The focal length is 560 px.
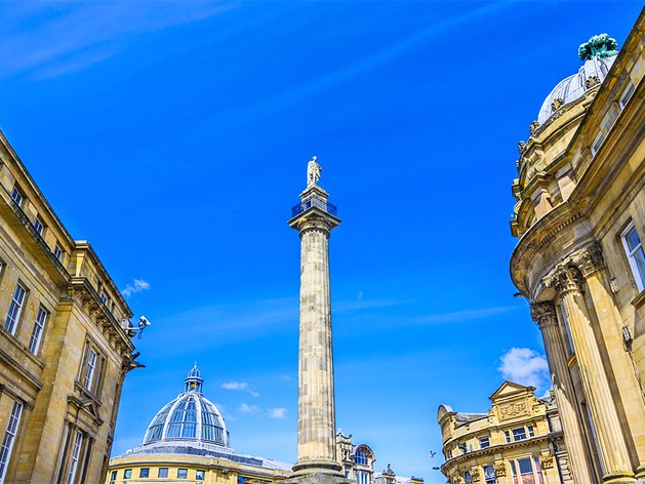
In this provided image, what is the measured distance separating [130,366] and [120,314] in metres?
3.03

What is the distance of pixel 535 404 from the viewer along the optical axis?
4531cm

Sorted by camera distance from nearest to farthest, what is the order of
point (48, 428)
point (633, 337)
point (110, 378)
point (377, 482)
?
point (633, 337) < point (48, 428) < point (110, 378) < point (377, 482)

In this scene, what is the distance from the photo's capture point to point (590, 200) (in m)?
19.2

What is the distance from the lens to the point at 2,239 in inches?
753

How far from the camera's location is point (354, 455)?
67380 millimetres

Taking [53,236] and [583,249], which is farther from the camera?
[53,236]

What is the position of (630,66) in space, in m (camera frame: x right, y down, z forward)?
(9.49, -5.43, 17.39)

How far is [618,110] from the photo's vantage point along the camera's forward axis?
17870 mm

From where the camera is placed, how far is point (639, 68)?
55.1ft

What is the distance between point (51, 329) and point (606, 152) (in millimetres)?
21192

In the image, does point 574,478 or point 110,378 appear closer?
point 574,478

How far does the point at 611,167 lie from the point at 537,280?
6.30 meters

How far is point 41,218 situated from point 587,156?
823 inches

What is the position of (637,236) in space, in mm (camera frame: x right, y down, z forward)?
(9523, -170, 17044)

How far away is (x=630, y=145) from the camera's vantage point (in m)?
16.6

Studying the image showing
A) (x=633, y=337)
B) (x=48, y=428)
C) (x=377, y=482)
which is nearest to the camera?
(x=633, y=337)

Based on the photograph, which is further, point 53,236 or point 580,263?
point 53,236

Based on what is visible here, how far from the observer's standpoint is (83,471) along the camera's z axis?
2431 cm

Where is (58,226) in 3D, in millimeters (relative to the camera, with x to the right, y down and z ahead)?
(-11079, -667, 23281)

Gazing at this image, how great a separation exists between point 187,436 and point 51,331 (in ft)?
154

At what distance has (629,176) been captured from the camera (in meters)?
16.9

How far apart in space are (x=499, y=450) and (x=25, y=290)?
3878 cm
